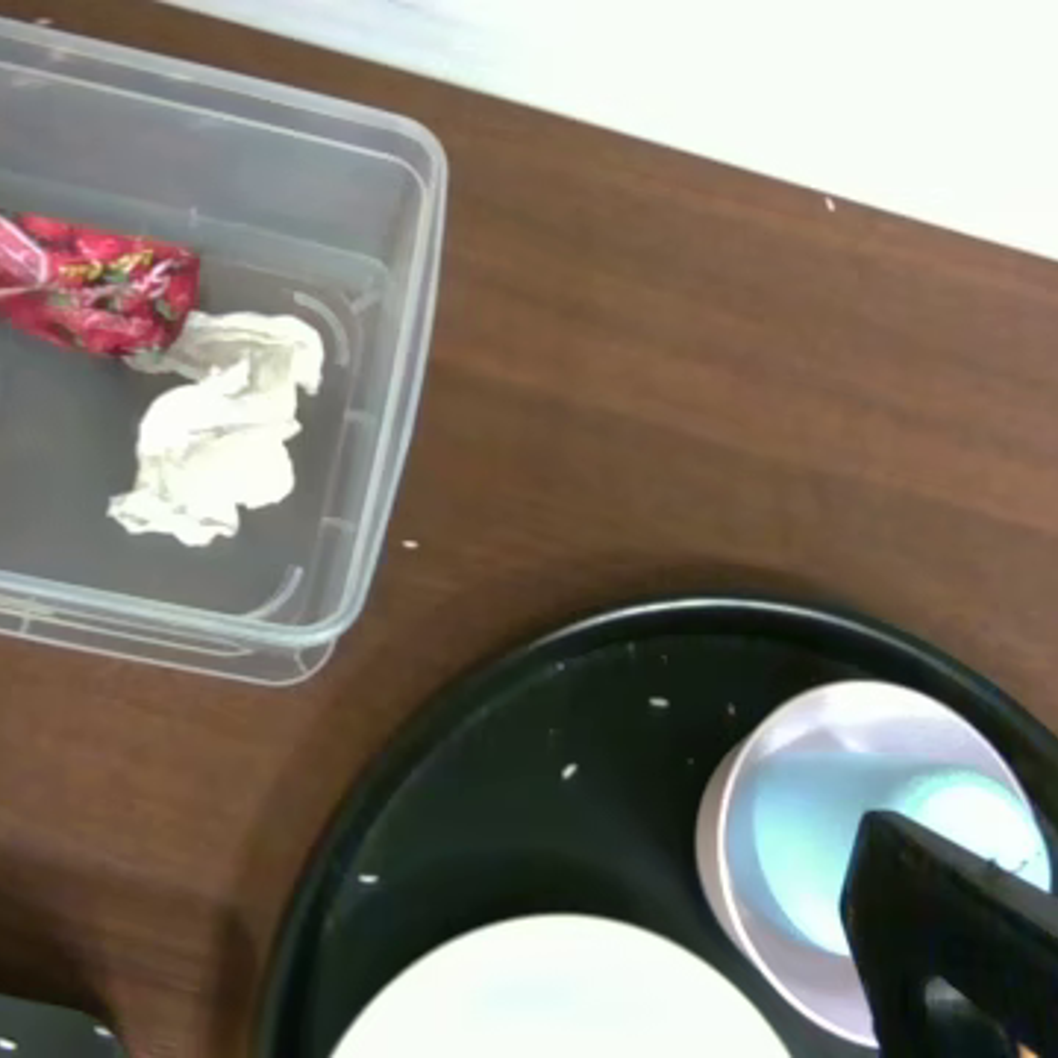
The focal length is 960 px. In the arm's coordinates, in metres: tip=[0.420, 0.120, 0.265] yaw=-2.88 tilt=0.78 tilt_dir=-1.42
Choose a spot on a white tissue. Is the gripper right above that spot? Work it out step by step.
White tissue: pixel (221, 421)
Where the gripper would land: (311, 850)
Error right in the image: about -0.039 m
Error up in the image: about 0.154 m
Image right, in the arm's axes = (cos(yaw), sin(yaw)) = (cos(-2.88), sin(-2.88)) = (-0.966, -0.259)
Image up, in the arm's axes = (-sin(yaw), cos(yaw)) = (0.259, -0.966)
Move = error right * image right + error up * image up = -0.039 * (-0.966, -0.259) + 0.154 * (0.259, -0.966) = (0.078, -0.139) m
New position = tip + move = (0.420, 0.120) + (0.078, -0.139) = (0.498, -0.019) m
Distance to move = sqrt(0.078^2 + (-0.139)^2) = 0.159 m
Lined up (within 0.02 m)? 0.159 >= 0.02, so no
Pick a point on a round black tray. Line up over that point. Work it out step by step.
Round black tray: pixel (515, 812)
Where the gripper would land: (311, 850)
Error right in the image: about 0.077 m
Error up in the image: about 0.014 m
Image right, in the arm's axes = (cos(yaw), sin(yaw)) = (cos(-2.88), sin(-2.88)) = (-0.966, -0.259)
Image up, in the arm's axes = (-sin(yaw), cos(yaw)) = (0.259, -0.966)
Move = error right * image right + error up * image up = 0.077 * (-0.966, -0.259) + 0.014 * (0.259, -0.966) = (-0.071, -0.033) m
New position = tip + move = (0.420, 0.120) + (-0.071, -0.033) = (0.349, 0.087) m
Distance to move = sqrt((-0.071)^2 + (-0.033)^2) = 0.078 m
Lined up before moving (within 0.02 m)? 0.078 >= 0.02, so no
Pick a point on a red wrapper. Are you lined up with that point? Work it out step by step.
Red wrapper: pixel (89, 289)
Where the gripper would land: (311, 850)
Error right in the image: about -0.096 m
Error up in the image: about 0.212 m
Image right, in the arm's axes = (cos(yaw), sin(yaw)) = (cos(-2.88), sin(-2.88)) = (-0.966, -0.259)
Image up, in the arm's axes = (-sin(yaw), cos(yaw)) = (0.259, -0.966)
Move = error right * image right + error up * image up = -0.096 * (-0.966, -0.259) + 0.212 * (0.259, -0.966) = (0.148, -0.180) m
New position = tip + move = (0.420, 0.120) + (0.148, -0.180) = (0.568, -0.060) m
Distance to move = sqrt(0.148^2 + (-0.180)^2) = 0.233 m
Lined up (within 0.02 m)? 0.233 >= 0.02, so no
